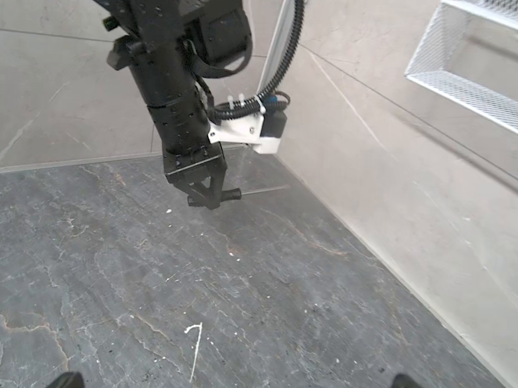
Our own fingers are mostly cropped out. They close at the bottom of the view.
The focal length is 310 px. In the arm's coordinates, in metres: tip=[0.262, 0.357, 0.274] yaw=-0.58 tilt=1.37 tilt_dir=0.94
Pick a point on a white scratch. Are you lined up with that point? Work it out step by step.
White scratch: at (196, 349)
Going straight down, the gripper lands: below the picture
Error right in the picture ~ 0.027 m
Error up in the picture ~ 0.149 m
Picture right, in the arm's axes = (cos(yaw), sin(yaw)) = (cos(-0.58), sin(-0.58)) = (0.836, -0.548)
Picture up, in the arm's axes = (-sin(yaw), cos(yaw)) = (0.548, 0.836)
Move = error right * picture right + error up * picture up = 0.027 * (0.836, -0.548) + 0.149 * (0.548, 0.836) = (0.104, 0.110) m
New position = tip + move = (0.262, 0.357) + (0.104, 0.110) = (0.366, 0.467) m
Length of the move = sqrt(0.104**2 + 0.110**2) = 0.151 m
Lined up (within 0.02 m)? 0.151 >= 0.02, so no
